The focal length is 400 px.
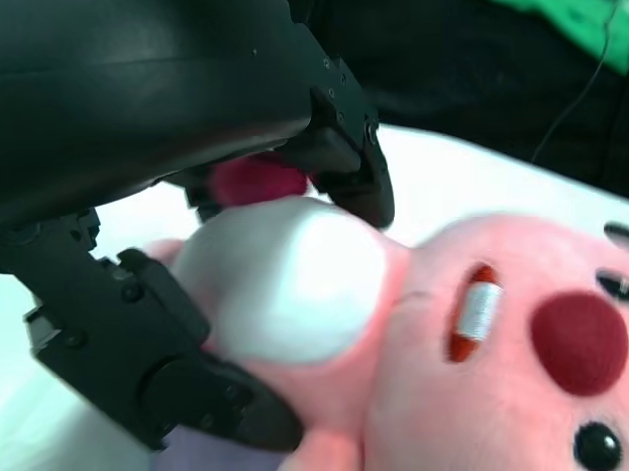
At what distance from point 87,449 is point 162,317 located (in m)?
0.147

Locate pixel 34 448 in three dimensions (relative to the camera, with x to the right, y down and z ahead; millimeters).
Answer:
(-125, 95, 179)

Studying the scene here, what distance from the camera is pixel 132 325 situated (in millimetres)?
79

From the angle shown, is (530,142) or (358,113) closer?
(358,113)

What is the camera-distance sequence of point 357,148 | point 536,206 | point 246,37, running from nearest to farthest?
point 246,37, point 357,148, point 536,206

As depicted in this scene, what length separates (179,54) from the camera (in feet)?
0.208

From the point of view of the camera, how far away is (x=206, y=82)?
67 mm

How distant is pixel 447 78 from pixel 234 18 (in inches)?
26.50

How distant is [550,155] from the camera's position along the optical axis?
0.698 meters

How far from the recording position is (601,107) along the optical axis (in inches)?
24.91

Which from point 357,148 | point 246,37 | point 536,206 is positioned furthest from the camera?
point 536,206

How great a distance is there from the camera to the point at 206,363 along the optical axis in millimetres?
87

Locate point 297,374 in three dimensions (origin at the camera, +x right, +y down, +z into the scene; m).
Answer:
(-0.004, 0.033, 0.094)

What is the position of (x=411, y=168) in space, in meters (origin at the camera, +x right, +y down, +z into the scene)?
(0.096, -0.066, 0.395)

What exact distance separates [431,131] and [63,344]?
28.57 inches

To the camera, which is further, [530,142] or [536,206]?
[530,142]

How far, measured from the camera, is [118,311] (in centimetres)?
7.8

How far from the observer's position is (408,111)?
0.710m

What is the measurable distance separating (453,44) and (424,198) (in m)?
0.395

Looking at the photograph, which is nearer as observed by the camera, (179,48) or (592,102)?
(179,48)

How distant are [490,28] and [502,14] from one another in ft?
0.077

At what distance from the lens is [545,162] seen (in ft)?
2.321

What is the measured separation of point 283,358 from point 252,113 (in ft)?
0.182
